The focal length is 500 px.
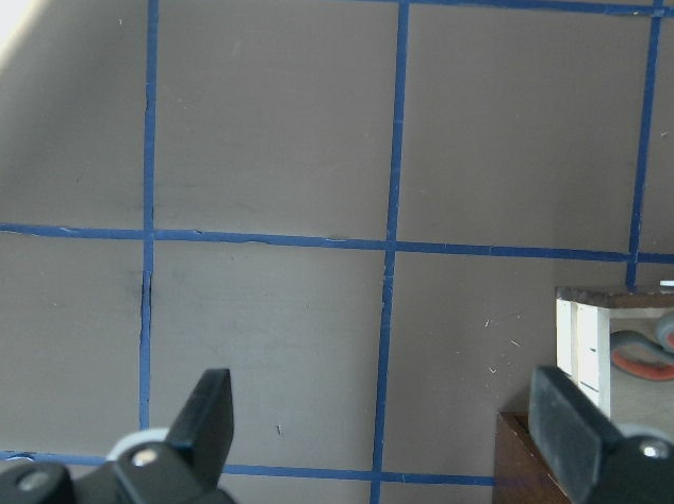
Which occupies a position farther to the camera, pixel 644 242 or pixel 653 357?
pixel 644 242

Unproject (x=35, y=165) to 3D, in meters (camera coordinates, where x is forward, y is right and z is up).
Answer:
(0.485, -0.292, 0.084)

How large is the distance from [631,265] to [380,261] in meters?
0.246

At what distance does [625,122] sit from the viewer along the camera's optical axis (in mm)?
470

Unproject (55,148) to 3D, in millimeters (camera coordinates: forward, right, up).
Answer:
(483, -271, 100)

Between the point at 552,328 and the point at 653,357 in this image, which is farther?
the point at 552,328

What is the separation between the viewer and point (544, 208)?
0.478 m

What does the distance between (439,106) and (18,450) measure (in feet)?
1.781

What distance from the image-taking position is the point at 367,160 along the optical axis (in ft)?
1.569

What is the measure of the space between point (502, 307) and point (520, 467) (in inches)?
5.69

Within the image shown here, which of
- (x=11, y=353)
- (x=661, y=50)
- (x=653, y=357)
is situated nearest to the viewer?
(x=653, y=357)

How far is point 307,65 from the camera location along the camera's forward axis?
1.552 feet

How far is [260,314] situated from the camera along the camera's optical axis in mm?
492

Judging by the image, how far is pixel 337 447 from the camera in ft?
1.646

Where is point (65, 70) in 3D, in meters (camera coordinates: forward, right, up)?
(0.478, -0.259, 0.173)

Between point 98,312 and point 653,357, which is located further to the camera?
point 98,312

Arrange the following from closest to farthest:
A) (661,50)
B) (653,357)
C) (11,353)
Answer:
1. (653,357)
2. (661,50)
3. (11,353)

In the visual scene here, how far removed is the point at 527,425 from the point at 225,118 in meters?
0.408

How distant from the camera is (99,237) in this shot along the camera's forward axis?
1.606ft

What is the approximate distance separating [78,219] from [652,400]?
0.522 m

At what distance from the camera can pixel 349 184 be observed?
48.0 cm

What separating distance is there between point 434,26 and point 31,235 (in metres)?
0.439

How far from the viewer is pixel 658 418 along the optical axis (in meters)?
0.365
